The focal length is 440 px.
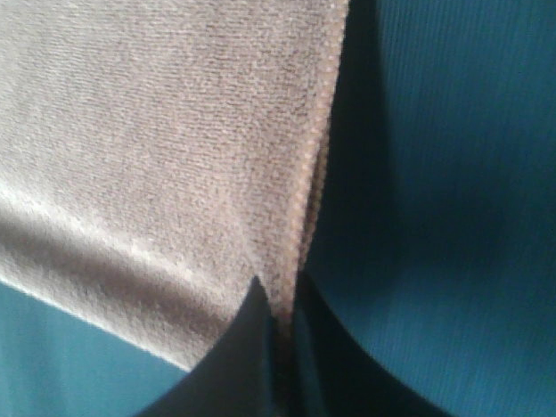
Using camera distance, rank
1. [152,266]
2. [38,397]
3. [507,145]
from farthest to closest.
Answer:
[38,397]
[152,266]
[507,145]

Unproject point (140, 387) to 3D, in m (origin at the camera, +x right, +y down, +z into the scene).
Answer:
(-0.062, 0.080, 0.204)

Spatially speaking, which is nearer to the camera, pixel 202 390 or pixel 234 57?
pixel 202 390

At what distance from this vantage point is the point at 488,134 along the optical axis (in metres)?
0.103

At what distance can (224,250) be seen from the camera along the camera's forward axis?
0.138 metres

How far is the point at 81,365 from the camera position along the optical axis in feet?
0.728

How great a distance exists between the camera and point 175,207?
5.71 inches

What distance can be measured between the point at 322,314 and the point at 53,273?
0.405 feet

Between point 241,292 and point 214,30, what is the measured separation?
79 millimetres

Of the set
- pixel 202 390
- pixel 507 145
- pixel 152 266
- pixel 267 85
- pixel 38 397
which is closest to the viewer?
pixel 202 390

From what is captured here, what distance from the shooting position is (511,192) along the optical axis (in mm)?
105

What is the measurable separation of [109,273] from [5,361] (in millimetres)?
149

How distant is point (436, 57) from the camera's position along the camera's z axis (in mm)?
103

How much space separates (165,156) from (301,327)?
7.9 cm

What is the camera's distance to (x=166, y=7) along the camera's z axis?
0.136 meters

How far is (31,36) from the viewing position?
0.530ft

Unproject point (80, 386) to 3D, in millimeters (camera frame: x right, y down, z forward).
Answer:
(-99, 89, 228)

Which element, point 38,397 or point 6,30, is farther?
point 38,397

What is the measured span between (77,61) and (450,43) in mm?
122

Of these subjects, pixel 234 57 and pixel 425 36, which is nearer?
pixel 425 36

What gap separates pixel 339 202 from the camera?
0.125m

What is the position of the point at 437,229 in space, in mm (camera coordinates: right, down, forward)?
(41, 5, 115)

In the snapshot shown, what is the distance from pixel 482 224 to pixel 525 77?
0.035 m
